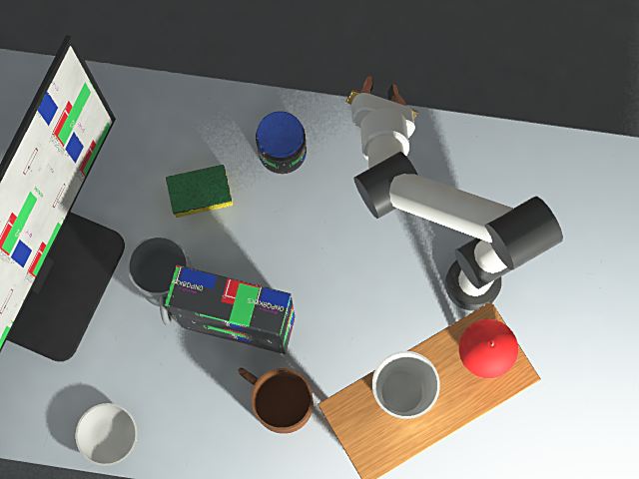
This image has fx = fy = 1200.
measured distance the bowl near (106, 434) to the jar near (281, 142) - 1.7 feet.
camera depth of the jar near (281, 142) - 5.9 feet.
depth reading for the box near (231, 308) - 5.4 feet.
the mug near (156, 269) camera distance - 6.1 feet.
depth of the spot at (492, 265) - 5.1 feet.
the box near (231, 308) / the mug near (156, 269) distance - 0.8 feet.
